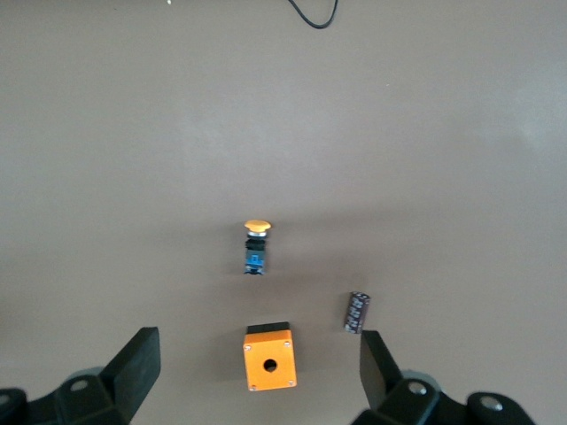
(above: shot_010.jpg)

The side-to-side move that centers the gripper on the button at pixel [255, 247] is 32 mm left.
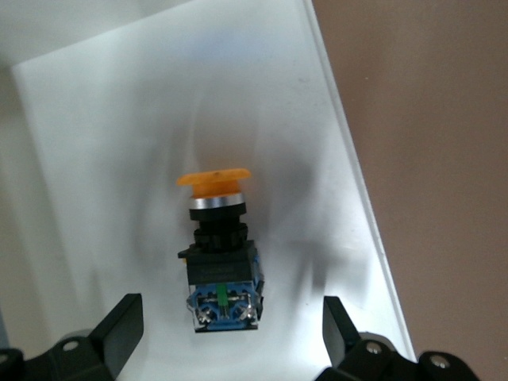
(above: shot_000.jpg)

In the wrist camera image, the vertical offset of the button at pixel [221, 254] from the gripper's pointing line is 30 mm up.
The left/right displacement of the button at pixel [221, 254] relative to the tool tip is 7 mm left.
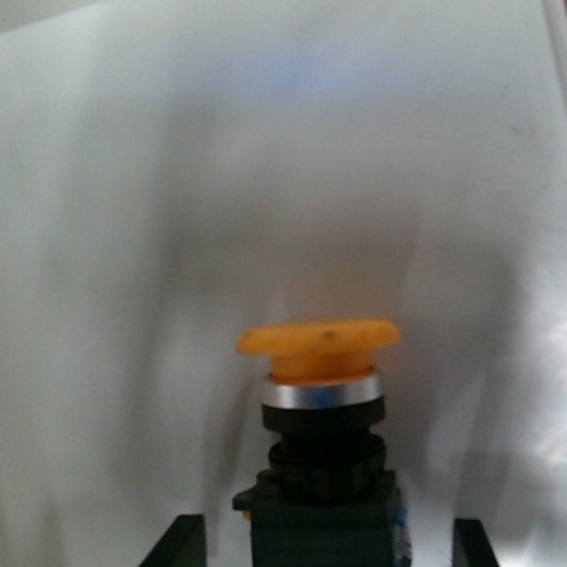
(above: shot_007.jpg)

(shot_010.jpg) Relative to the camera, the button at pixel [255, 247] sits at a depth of 529 mm.
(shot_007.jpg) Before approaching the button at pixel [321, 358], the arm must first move 0 mm left and 58 mm up.
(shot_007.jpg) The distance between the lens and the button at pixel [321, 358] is 131 mm.
